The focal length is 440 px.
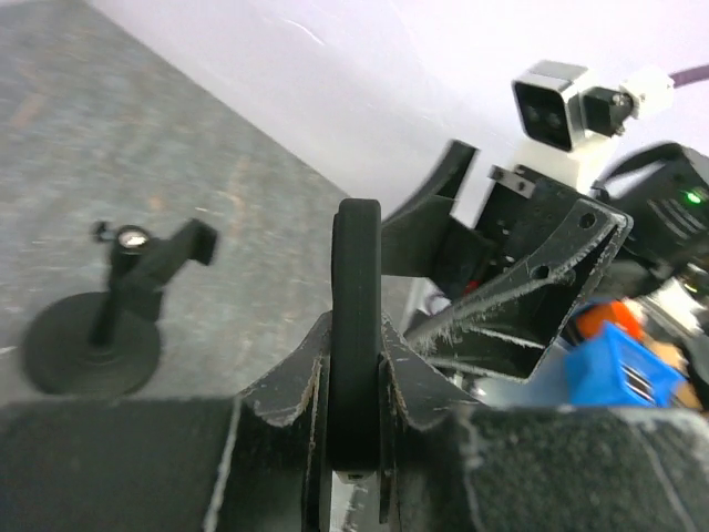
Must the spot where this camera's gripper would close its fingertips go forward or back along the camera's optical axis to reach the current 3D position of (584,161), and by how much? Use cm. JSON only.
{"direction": "forward", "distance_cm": 9.4}

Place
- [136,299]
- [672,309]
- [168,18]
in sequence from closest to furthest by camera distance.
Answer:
[136,299]
[168,18]
[672,309]

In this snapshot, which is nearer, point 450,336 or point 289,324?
point 450,336

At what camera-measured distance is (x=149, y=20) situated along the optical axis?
0.719 meters

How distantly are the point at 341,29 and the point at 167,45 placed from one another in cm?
31.6

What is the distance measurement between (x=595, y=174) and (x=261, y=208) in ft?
1.543

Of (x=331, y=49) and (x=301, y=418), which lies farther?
(x=331, y=49)

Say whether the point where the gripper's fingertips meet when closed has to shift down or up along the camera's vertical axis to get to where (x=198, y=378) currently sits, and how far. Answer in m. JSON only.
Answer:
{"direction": "down", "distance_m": 0.094}

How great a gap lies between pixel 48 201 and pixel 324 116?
0.431m

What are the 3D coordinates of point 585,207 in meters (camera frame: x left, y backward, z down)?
(-0.110, -0.211, -0.029)

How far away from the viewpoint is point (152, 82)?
65.3 centimetres

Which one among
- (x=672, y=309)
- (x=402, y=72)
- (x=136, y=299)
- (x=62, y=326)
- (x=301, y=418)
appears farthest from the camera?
(x=672, y=309)

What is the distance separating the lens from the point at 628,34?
564 mm

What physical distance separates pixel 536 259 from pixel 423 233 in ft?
0.330

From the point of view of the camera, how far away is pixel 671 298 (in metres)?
1.218

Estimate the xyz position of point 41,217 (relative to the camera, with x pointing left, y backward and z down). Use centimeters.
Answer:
(33.0, -44.4, -5.1)

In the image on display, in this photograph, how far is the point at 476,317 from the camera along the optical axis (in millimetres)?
219

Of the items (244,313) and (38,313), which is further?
(244,313)

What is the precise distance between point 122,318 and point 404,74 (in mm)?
520

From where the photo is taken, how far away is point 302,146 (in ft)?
2.484

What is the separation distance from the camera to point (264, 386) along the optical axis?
8.6cm

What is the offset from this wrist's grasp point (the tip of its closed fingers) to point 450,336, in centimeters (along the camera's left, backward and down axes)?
(-4.6, -6.9, 1.6)

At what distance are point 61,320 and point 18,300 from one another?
0.150ft

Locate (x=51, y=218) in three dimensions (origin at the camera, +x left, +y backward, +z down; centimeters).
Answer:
(32.4, -44.9, -5.1)

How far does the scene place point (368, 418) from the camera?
0.320 feet

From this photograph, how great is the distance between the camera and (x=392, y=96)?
2.262ft

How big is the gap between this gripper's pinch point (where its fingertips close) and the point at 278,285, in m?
0.430
